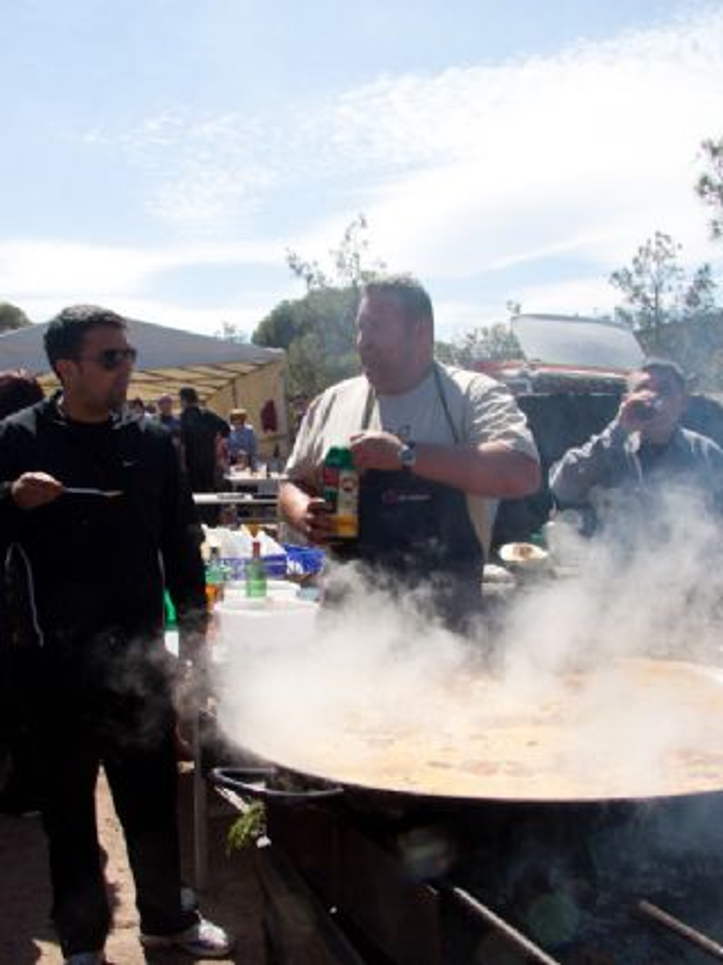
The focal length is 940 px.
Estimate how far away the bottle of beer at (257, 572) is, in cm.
462.1
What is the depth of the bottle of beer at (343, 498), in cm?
297.9
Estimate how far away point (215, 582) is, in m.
4.953
